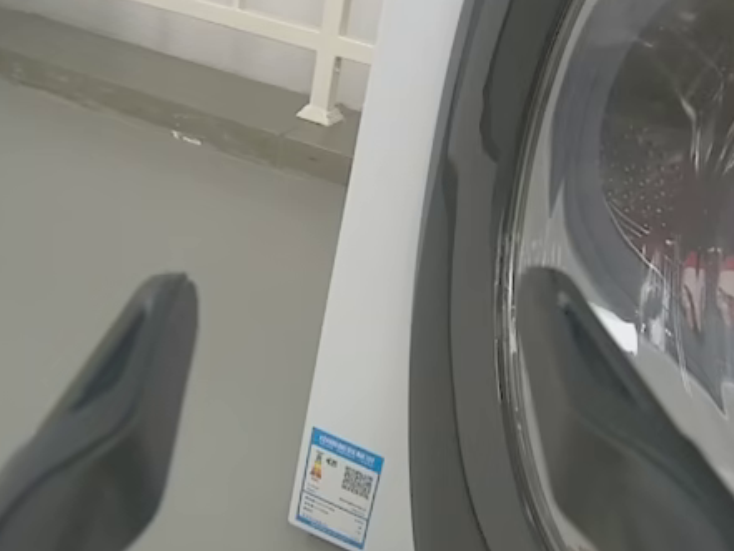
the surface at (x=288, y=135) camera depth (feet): 5.1
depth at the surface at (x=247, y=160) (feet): 5.2
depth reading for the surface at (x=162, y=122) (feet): 5.4
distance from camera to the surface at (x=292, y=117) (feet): 5.3
